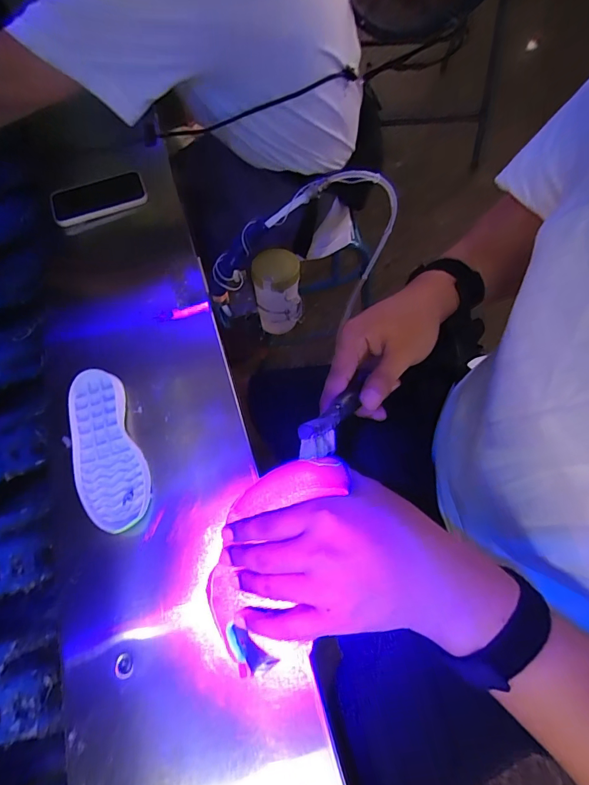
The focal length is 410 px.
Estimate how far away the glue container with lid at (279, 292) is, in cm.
68.1
